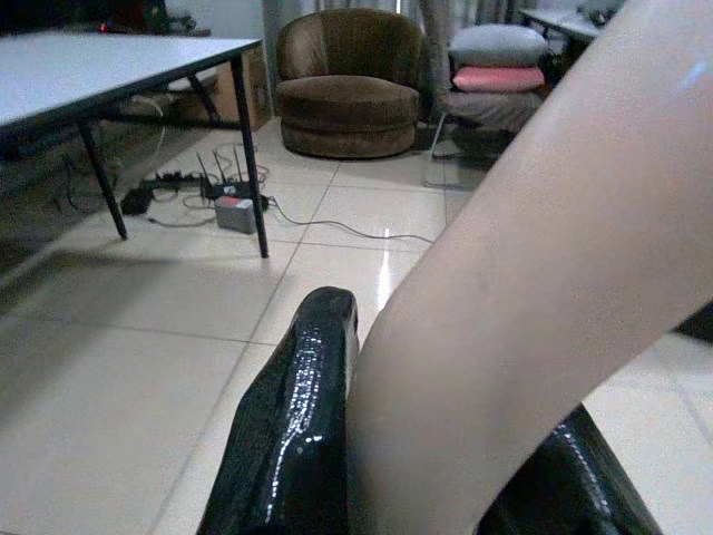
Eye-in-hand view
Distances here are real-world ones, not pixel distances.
Query: Any idea how far the spot at pixel (313, 382) is from the spot at pixel (403, 495)? Roughly is fine.
Result: 2 cm
Query: What is the distance between the camera and the spot at pixel (403, 495)? Roughly is fine.
Result: 6 cm
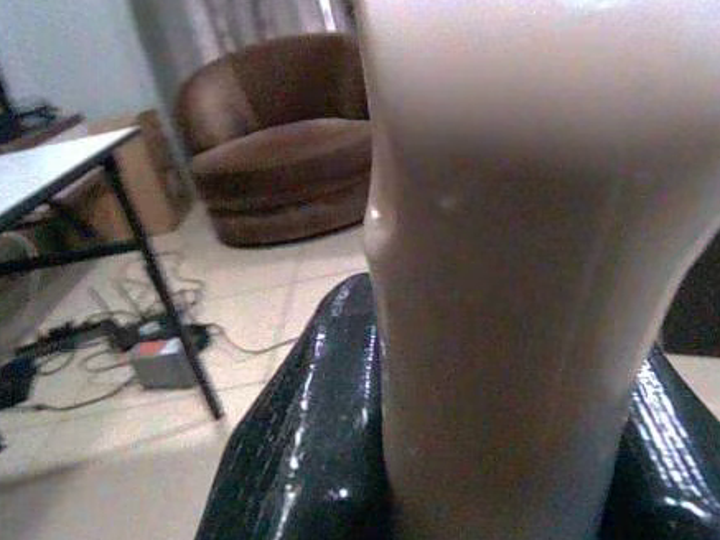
Query: Any idea how far the spot at pixel (50, 193) is from the spot at pixel (435, 509)? Roughly is fine.
Result: 103 cm
Query: What is the distance between the camera and the spot at pixel (518, 275)? Roughly is fine.
Result: 6 cm
